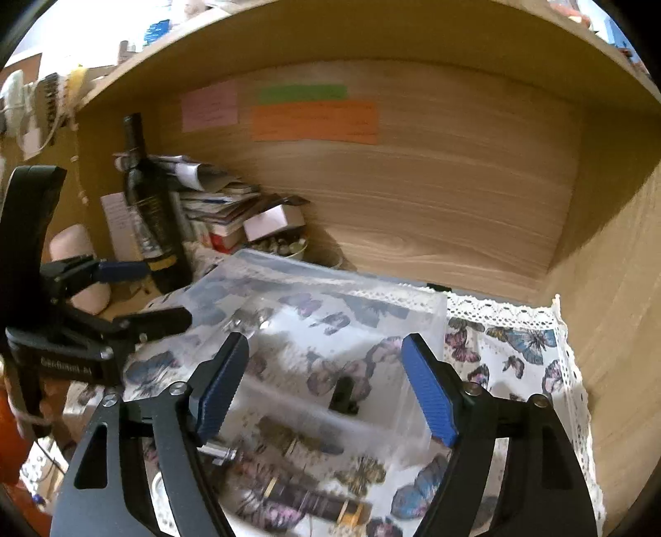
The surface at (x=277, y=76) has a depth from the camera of 12 in.
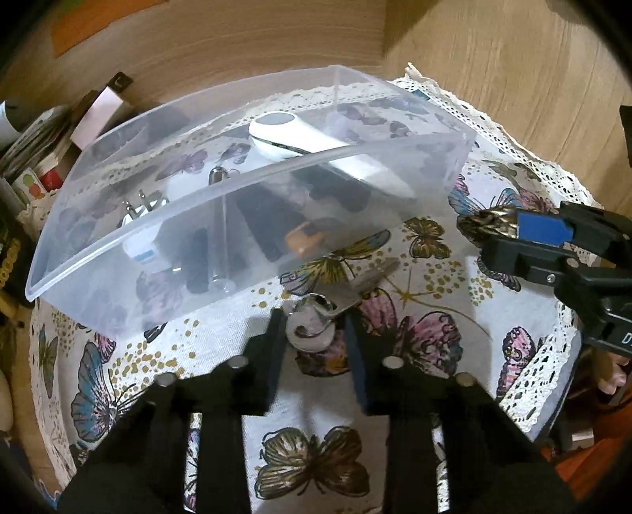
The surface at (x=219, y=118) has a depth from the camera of 9 in.
